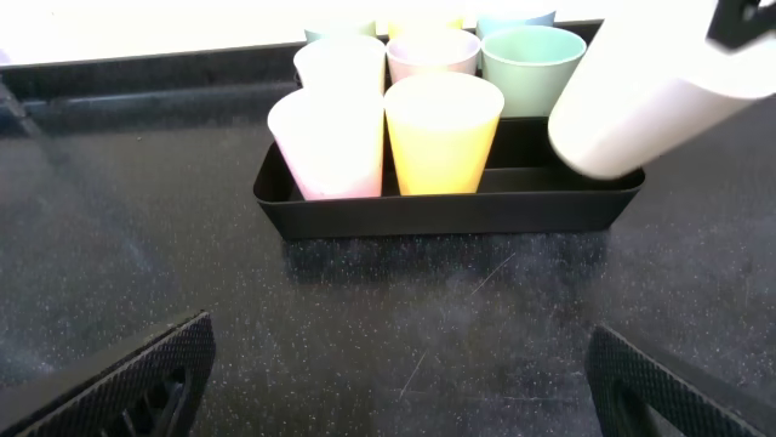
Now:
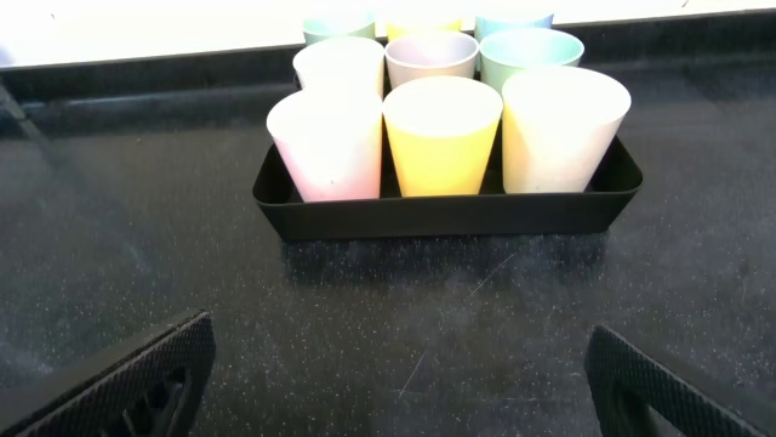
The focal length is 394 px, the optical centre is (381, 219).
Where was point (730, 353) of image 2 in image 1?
[733, 353]
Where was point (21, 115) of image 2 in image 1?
[21, 114]
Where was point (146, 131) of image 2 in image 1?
[146, 129]
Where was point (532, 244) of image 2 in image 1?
[534, 243]
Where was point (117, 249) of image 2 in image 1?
[117, 247]
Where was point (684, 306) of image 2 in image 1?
[687, 305]
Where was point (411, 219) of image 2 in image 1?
[412, 217]
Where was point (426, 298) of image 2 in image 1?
[427, 296]
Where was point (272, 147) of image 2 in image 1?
[273, 145]
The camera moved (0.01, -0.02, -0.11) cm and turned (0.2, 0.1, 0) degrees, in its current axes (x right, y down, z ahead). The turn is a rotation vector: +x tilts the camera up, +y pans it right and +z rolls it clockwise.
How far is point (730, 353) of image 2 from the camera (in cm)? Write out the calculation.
In image 1: (733, 353)
Lens distortion: small
Corrected for the turn = (733, 353) rotated by (-0.2, -0.1, 0) degrees = (732, 354)
Shift in x = 732 - 730 = 2 px, too small to triangulate
Depth by eye ≈ 21.2 cm
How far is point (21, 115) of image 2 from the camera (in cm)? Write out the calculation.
In image 1: (21, 114)
Lens distortion: small
Corrected for the turn = (21, 114) rotated by (-0.2, -0.1, 0) degrees = (20, 115)
Shift in x = 20 - 21 = -1 px, too small to triangulate
Depth by eye ≈ 49.3 cm
